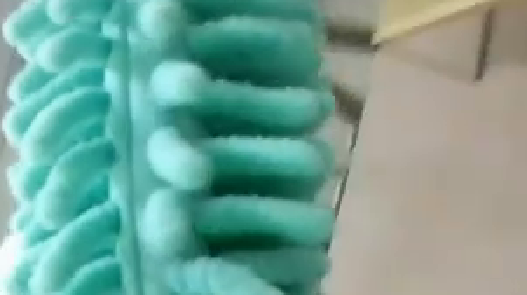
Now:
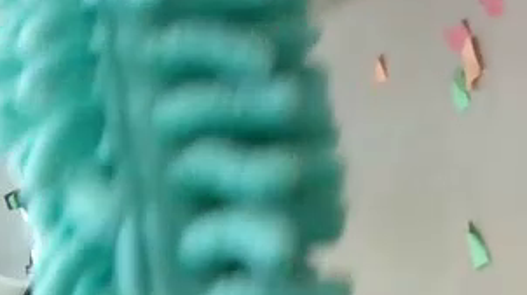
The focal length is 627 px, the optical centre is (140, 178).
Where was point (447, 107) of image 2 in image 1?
out of view
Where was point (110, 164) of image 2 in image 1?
moved
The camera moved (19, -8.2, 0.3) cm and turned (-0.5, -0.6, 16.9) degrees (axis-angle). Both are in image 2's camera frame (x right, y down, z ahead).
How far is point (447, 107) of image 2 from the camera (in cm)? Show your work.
In image 1: out of view, so can't triangulate
Depth ≈ 41.5 cm
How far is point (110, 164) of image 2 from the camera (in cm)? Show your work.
In image 1: it moved, so can't triangulate
Depth ≈ 10.2 cm
